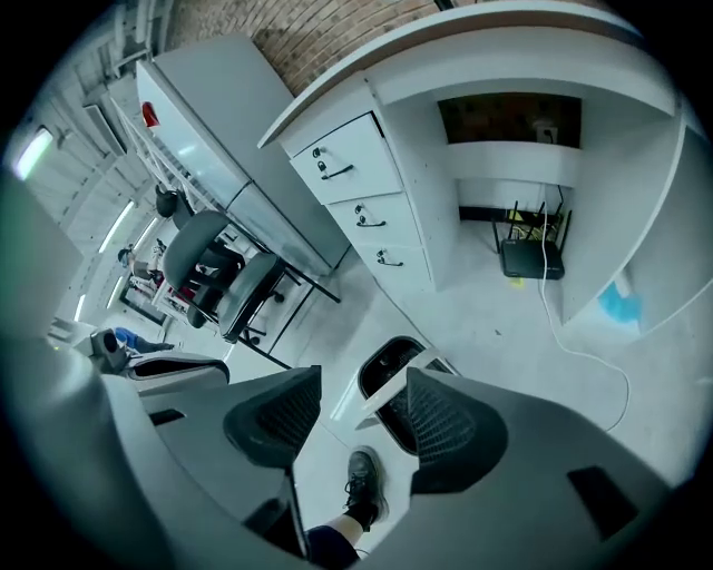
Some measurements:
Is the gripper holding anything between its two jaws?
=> No, the jaws are open with nothing gripped between them.
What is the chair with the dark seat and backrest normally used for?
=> It is normally used for sitting on.
Which is at a greater distance from the camera, the container at 392,362 or point 448,290?
=> Point 448,290
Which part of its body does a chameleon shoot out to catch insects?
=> A chameleon shoots out its long, sticky tongue to catch insects.
which one closer to camera, point 433,224 or point 253,349?
=> Point 433,224
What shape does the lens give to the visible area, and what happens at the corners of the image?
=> The wide fisheye lens gives a rounded view, and the corners go dark.
Which of point 252,406 or point 422,305 is the shorter distance from the camera?
=> Point 252,406
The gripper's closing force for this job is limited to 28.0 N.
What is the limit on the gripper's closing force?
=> 28.0 N
